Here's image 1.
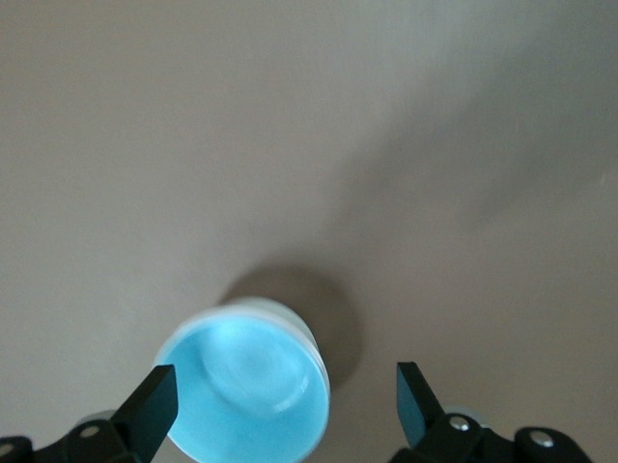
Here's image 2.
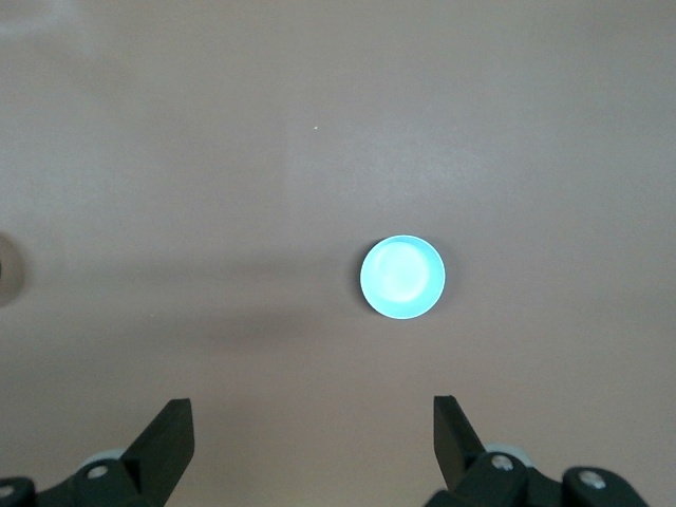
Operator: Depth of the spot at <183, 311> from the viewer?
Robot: 62.4 cm, roughly.
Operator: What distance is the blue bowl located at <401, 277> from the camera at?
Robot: Roughly 61.1 cm.
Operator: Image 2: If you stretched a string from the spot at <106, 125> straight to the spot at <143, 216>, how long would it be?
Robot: Best guess: 14.0 cm.
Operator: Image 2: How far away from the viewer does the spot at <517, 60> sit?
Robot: 58.3 cm or so.
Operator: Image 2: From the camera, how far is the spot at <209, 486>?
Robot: I'd estimate 65.9 cm.
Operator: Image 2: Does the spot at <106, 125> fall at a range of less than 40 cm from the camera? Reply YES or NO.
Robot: NO
